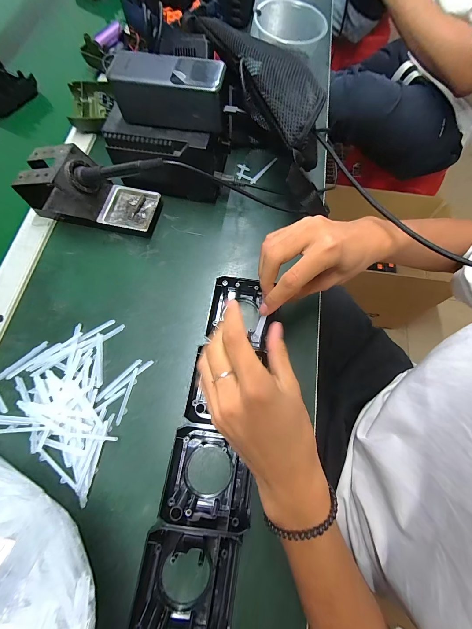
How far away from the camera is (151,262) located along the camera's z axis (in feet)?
1.215

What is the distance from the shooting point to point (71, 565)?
0.211 m

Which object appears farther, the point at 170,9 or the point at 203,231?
the point at 170,9

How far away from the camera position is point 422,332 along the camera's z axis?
3.343 feet

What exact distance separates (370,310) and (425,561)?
33.00 inches

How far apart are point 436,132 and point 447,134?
42 millimetres

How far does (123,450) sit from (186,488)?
0.266 ft

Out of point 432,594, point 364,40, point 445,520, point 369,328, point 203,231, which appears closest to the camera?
point 432,594

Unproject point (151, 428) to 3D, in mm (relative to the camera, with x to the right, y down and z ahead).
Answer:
(-96, 133, 301)

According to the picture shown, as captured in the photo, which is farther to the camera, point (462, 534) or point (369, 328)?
point (369, 328)

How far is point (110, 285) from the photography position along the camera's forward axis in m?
0.361

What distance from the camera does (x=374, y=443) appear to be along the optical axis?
0.352 meters

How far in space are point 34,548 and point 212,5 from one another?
2.605 feet

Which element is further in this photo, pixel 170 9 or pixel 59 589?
pixel 170 9

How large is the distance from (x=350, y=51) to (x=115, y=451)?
1.695 m

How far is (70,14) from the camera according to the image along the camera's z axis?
2.079 ft

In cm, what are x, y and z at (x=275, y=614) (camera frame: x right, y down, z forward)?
(4.1, 29.9, 24.5)

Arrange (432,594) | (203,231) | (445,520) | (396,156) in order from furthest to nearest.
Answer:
1. (396,156)
2. (203,231)
3. (445,520)
4. (432,594)

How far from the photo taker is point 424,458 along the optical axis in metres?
0.306

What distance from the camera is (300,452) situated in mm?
192

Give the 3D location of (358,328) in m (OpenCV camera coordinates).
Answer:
(0.255, 0.029, 0.503)

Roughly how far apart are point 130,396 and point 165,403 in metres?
0.041

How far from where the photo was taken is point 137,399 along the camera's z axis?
12.15 inches
